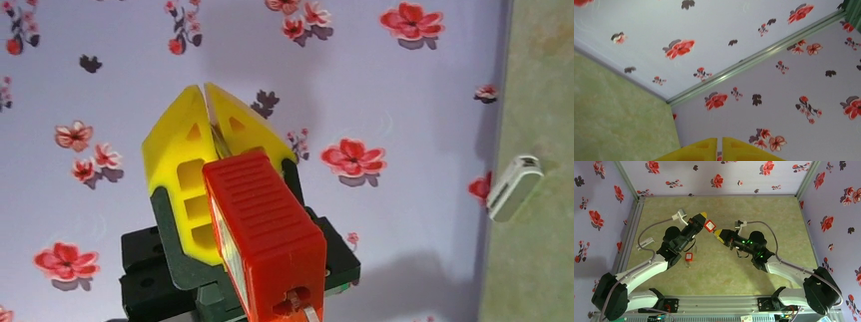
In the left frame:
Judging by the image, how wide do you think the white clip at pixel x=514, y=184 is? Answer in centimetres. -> 4.4 cm
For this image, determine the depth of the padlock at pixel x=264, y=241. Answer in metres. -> 0.085 m
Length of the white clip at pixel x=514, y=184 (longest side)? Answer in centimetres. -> 10.2 cm
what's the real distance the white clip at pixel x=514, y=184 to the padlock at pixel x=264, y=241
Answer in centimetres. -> 48.8 cm
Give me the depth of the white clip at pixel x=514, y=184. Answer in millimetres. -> 497 mm
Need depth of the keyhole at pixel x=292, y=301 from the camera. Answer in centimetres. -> 9.1 cm
